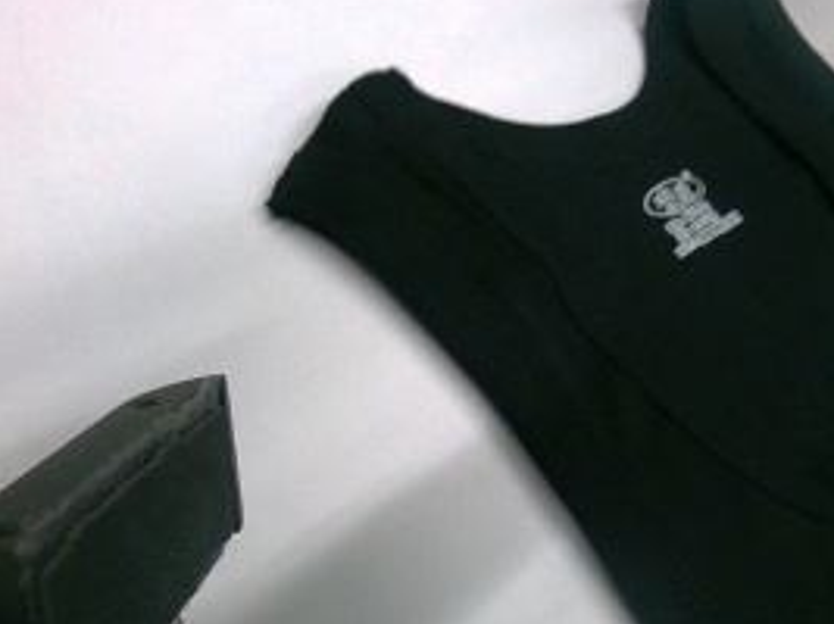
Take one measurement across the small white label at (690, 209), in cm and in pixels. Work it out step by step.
Real span ~ 2.3 cm
Opposite edges: (668, 179), (712, 240)
Span in pixels = sqrt((712 - 668)**2 + (240 - 179)**2) = 75 px
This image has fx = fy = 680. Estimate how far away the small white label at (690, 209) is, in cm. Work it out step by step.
Depth = focal length * real span / span in pixels = 680 * 2.3 / 75 = 20.9 cm
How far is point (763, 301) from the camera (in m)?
0.194
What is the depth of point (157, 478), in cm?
7.1
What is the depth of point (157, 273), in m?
0.146
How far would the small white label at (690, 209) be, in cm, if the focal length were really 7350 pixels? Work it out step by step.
Depth = focal length * real span / span in pixels = 7350 * 2.3 / 75 = 225.4 cm
